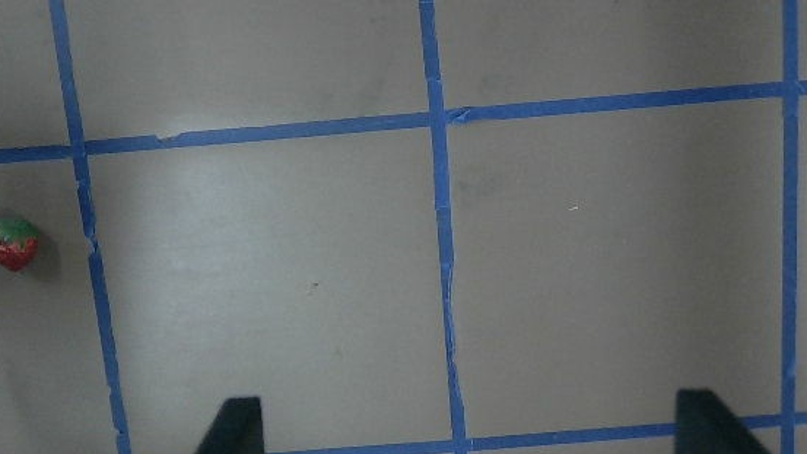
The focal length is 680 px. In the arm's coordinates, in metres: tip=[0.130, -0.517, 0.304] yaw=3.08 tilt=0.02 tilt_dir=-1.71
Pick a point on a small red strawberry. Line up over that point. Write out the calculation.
Small red strawberry: at (10, 244)
Where the gripper would land: (435, 212)
Error right in the picture ≈ -0.277 m
Error up in the picture ≈ -0.012 m
Picture right, in the arm's axes = (cos(yaw), sin(yaw)) = (cos(3.08), sin(3.08)) = (-0.998, 0.062)
Picture up, in the arm's axes = (-sin(yaw), cos(yaw)) = (-0.062, -0.998)
Move = error right × picture right + error up × picture up = -0.277 × (-0.998, 0.062) + (-0.012) × (-0.062, -0.998) = (0.277, -0.005) m
Goal = tip + move = (0.130, -0.517) + (0.277, -0.005) = (0.407, -0.522) m
Distance to move = √(0.277² + (-0.005)²) = 0.277 m
Lined up before moving (within 0.02 m)? 0.277 ≥ 0.02, so no
